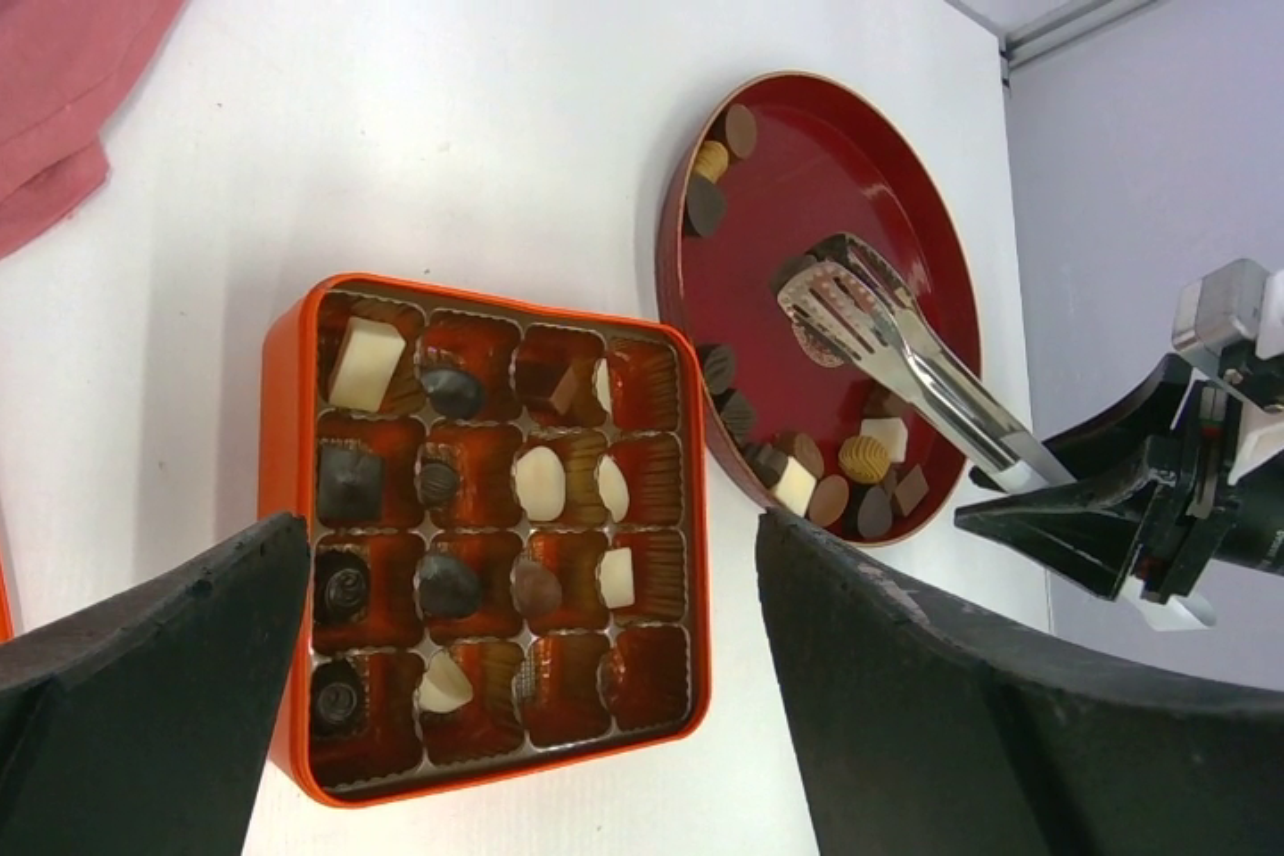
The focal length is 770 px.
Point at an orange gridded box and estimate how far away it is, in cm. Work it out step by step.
Position in the image: (587, 673)
Endpoints: (476, 295), (489, 780)
Span in pixels = √((489 − 476)² + (780 − 295)²) = 485 px
Actual span ≈ 18.3 cm
Distance = focal length × actual span ÷ span in pixels = 770 × 18.3 ÷ 485 = 29.1 cm
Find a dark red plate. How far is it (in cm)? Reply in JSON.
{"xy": [830, 179], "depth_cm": 52.7}
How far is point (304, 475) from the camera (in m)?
0.260
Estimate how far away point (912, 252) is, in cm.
56.7
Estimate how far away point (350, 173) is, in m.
0.336
